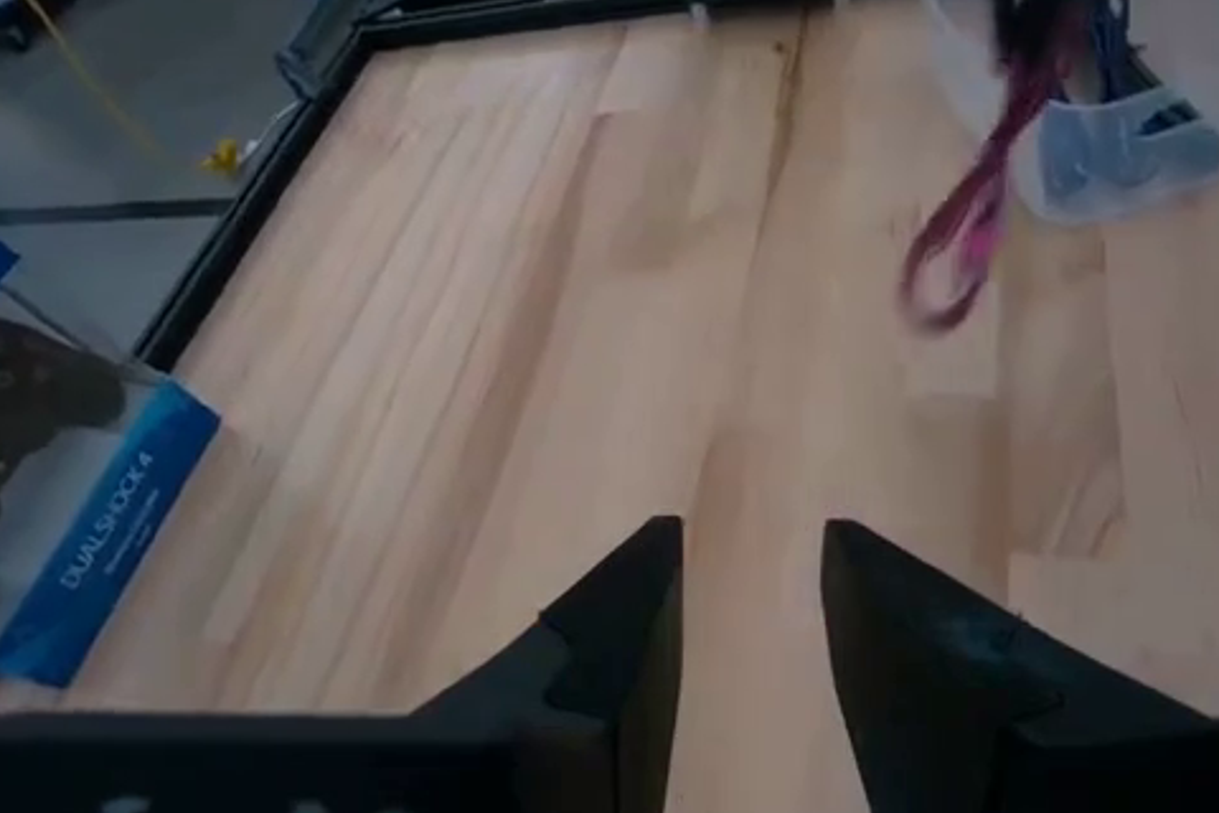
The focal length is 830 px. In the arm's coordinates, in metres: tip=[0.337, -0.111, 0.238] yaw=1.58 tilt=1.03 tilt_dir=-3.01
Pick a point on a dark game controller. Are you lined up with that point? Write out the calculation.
Dark game controller: pixel (19, 387)
Spot straight below the gripper: below the picture
Gap right in the picture ≈ -0.373 m
Gap up in the picture ≈ 0.210 m
Picture right, in the arm's axes = (cos(yaw), sin(yaw)) = (cos(1.58), sin(1.58)) = (-0.009, 1.000)
Picture up, in the arm's axes = (-sin(yaw), cos(yaw)) = (-1.000, -0.009)
Move = gap right × picture right + gap up × picture up = -0.373 × (-0.009, 1.000) + 0.210 × (-1.000, -0.009) = (-0.207, -0.375) m
New position = tip + move = (0.337, -0.111) + (-0.207, -0.375) = (0.130, -0.486) m
Length of the move = √((-0.207)² + (-0.375)²) = 0.428 m
Lined up (within 0.02 m)? 0.428 ≥ 0.02, so no
